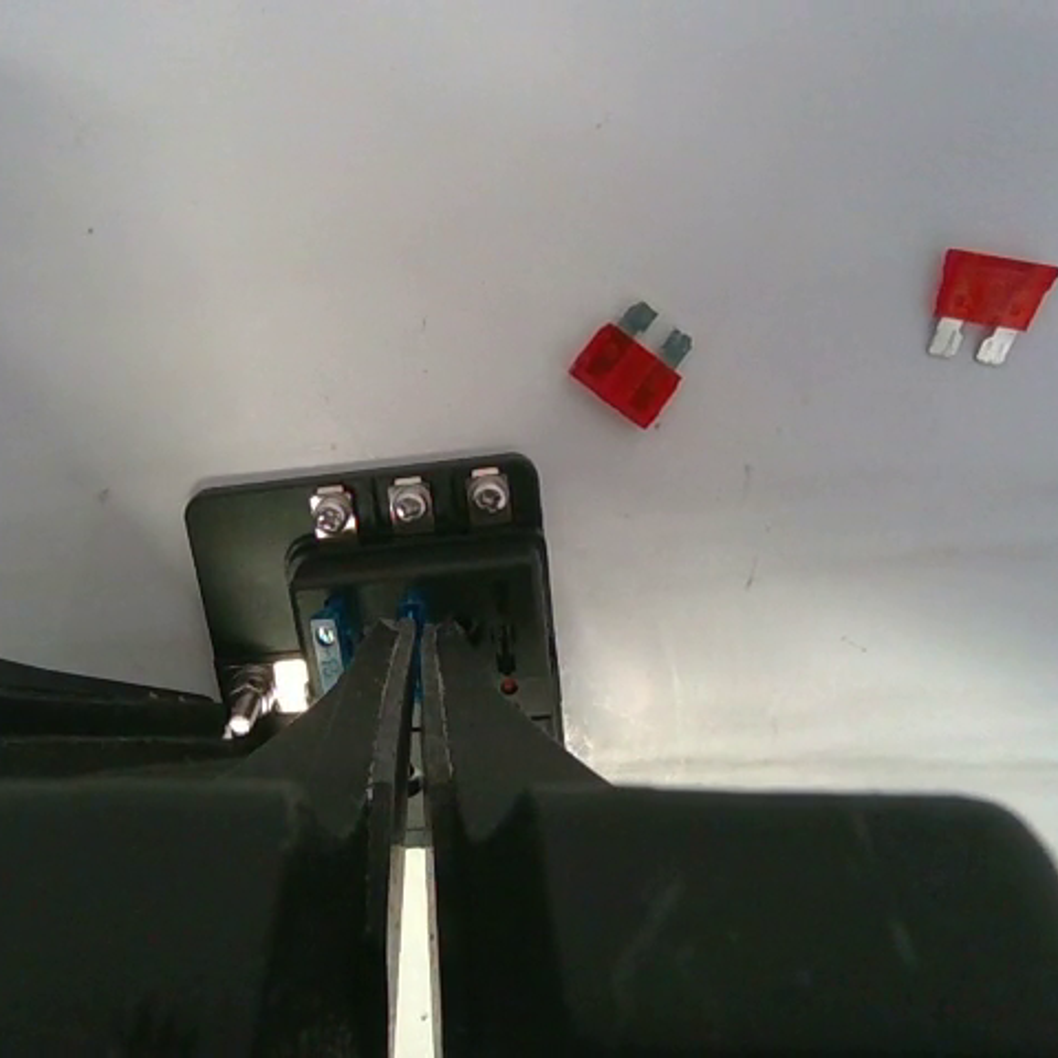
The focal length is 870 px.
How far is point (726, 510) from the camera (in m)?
0.174
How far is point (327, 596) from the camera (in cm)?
16.5
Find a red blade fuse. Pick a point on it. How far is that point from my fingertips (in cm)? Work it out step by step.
Where the fingertips would meet: at (398, 639), depth ≈ 14.9 cm
Red blade fuse: at (986, 292), depth ≈ 15.7 cm
Ahead = object depth - fingertip depth = 15.7 - 14.9 = 0.8 cm
Right of the fingertips ≈ 10.7 cm
Down from the fingertips ≈ -6.3 cm
Straight-line distance = sqrt(ahead^2 + right^2 + down^2) = sqrt(0.8^2 + 10.7^2 + (-6.3)^2) = 12.4 cm
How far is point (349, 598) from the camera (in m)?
0.165
